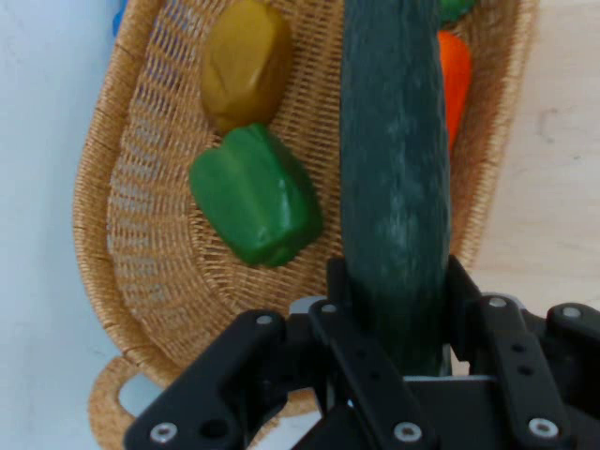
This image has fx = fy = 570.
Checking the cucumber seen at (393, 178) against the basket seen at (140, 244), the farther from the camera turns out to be the basket.
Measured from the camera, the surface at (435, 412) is 0.108 m away.
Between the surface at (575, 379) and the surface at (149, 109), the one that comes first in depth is the surface at (575, 379).
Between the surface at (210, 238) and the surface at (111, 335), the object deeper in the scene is the surface at (210, 238).
